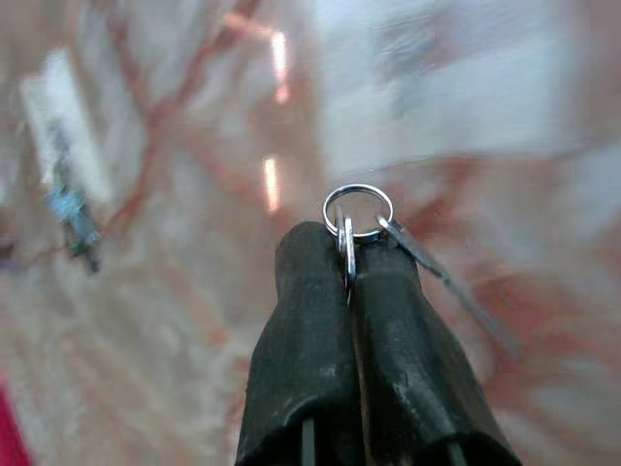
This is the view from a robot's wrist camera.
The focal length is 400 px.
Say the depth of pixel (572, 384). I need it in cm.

16.3

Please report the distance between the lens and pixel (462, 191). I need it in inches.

6.4

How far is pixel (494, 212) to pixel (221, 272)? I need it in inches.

6.6

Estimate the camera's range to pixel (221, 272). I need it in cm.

25.6

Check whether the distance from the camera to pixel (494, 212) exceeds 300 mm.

no

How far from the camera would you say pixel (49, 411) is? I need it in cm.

53.4

